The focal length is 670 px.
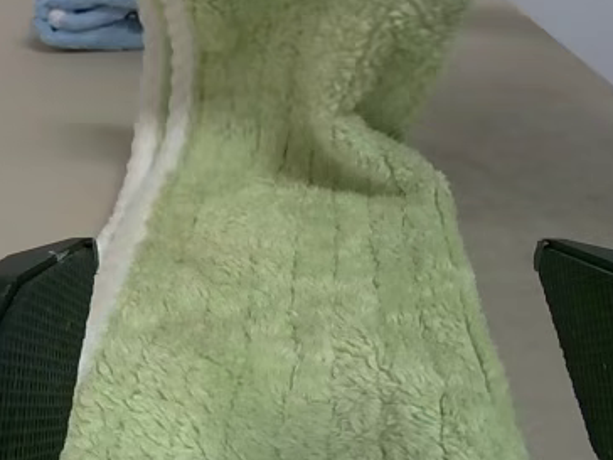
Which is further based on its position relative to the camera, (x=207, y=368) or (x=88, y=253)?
(x=207, y=368)

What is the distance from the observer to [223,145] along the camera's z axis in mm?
235

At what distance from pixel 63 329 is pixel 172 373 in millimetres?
69

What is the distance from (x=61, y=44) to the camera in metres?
0.356

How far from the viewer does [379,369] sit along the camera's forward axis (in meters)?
0.160

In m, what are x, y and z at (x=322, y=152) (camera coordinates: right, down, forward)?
(0.005, -0.027, 0.229)

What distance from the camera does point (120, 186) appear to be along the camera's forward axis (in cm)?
23.6

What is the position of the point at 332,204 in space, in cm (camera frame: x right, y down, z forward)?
(0.8, -0.9, 21.8)

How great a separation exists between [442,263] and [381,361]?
47mm

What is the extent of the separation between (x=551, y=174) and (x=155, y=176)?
0.155 m

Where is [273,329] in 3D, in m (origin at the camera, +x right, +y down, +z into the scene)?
(-0.009, 0.025, 0.171)

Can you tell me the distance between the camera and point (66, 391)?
0.087 metres

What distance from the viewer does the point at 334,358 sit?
0.537 feet

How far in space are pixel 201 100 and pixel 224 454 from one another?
0.137 m

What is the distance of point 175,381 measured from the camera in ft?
0.495

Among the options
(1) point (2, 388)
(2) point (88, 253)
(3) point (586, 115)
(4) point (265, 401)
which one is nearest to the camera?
(1) point (2, 388)

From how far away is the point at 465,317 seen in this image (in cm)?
18.0

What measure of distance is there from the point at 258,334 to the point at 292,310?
0.013 meters

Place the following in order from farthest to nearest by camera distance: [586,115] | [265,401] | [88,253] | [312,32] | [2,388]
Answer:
[586,115]
[312,32]
[265,401]
[88,253]
[2,388]

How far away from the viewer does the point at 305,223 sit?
20.9 centimetres

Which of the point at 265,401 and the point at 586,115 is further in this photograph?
the point at 586,115

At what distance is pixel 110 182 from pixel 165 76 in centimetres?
4.4

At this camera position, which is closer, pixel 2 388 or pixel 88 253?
pixel 2 388
